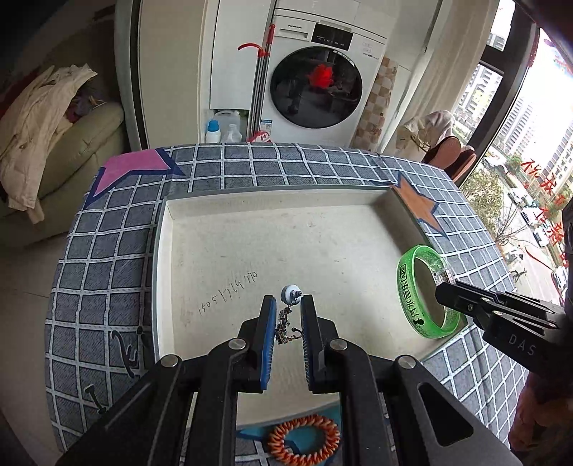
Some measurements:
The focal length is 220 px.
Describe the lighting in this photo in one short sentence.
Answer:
The scene is lit by daylight from a window on the right.
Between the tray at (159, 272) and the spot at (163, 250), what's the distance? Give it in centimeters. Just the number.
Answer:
2.6
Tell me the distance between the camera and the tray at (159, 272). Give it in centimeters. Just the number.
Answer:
16.5
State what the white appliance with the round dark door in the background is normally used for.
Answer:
Washing clothes
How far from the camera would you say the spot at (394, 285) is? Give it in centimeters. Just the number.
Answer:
22.6
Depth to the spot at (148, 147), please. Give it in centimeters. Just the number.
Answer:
80.5
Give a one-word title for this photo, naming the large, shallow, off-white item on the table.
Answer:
Tray
